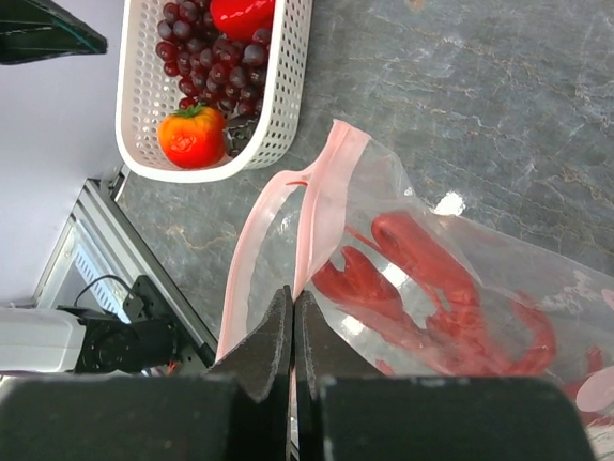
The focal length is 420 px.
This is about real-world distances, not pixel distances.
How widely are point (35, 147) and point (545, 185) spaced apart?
0.652 metres

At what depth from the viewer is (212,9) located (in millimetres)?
443

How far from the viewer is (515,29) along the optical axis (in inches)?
14.08

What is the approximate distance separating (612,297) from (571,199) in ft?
0.262

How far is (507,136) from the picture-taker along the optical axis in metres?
0.358

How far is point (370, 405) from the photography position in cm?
3.2

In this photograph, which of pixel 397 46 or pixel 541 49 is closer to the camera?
pixel 541 49

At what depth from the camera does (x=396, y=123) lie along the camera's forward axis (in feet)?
1.346

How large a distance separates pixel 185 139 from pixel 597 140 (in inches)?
15.08

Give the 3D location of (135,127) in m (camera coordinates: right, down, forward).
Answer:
(-0.215, -0.128, 0.520)

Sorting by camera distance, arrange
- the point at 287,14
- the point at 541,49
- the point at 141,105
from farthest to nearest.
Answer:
the point at 141,105 → the point at 287,14 → the point at 541,49

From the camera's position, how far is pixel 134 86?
1.694 ft

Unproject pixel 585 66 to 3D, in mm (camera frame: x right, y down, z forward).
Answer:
(218, -128, 330)

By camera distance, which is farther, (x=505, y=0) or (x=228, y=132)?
(x=228, y=132)

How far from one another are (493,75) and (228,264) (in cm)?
35.0

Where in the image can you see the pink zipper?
(329, 187)

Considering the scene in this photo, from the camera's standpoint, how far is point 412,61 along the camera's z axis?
40.4 cm

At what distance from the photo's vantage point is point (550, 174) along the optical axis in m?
0.340
